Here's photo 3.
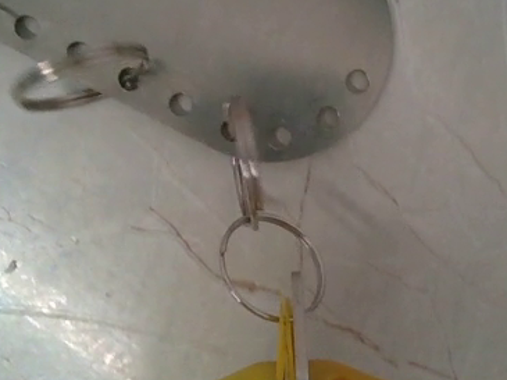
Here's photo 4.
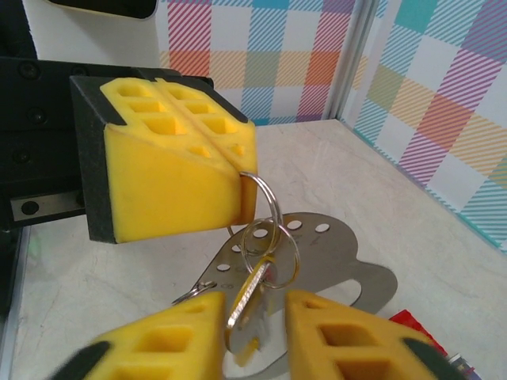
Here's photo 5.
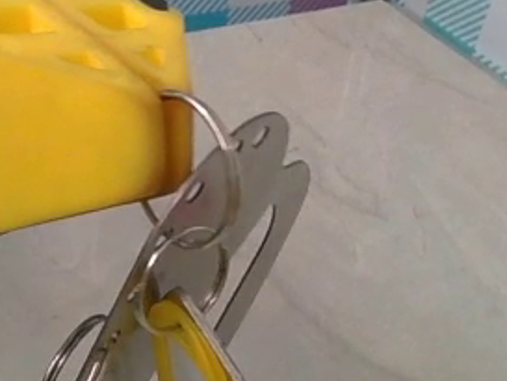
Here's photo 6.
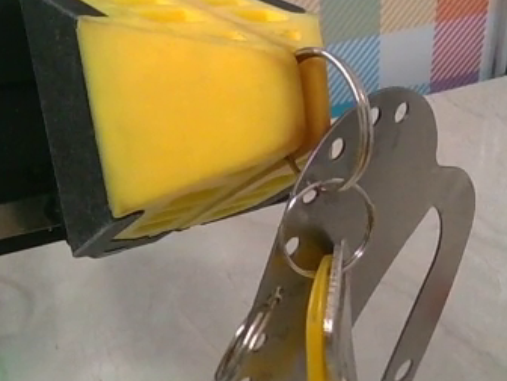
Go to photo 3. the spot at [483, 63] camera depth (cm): 9.9
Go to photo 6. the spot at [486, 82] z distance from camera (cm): 82.1
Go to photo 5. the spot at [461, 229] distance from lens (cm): 58.0
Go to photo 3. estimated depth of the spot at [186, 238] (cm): 10.4
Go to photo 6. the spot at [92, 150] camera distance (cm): 10.6
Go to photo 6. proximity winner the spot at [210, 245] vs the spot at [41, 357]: spot at [41, 357]
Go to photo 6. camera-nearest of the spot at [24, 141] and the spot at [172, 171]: spot at [172, 171]
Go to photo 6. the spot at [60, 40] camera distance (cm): 10.9
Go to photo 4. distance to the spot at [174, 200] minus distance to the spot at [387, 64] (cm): -64.4
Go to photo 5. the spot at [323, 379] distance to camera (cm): 45.7
